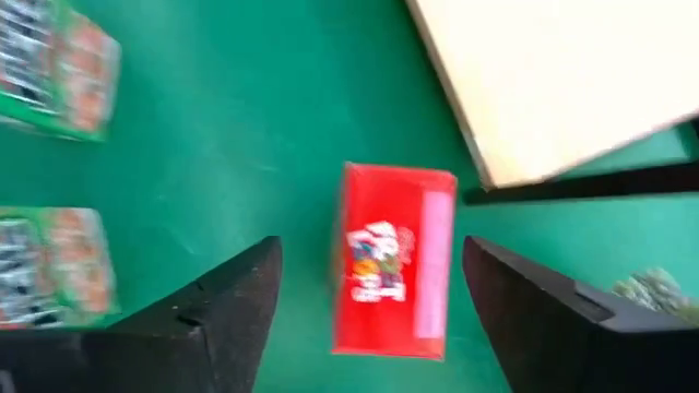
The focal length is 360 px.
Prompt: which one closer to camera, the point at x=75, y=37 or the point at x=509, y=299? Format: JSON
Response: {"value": "point at x=509, y=299"}

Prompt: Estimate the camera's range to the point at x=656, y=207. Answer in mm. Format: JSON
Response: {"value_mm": 269}

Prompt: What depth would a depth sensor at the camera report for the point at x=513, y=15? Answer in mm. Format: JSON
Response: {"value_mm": 225}

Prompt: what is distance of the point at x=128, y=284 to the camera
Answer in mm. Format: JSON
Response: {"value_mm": 237}

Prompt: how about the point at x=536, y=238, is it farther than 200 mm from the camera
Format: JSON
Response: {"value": true}

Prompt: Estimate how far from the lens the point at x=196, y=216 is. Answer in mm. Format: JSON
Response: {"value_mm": 244}

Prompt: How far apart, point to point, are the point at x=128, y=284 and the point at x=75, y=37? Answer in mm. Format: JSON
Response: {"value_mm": 156}

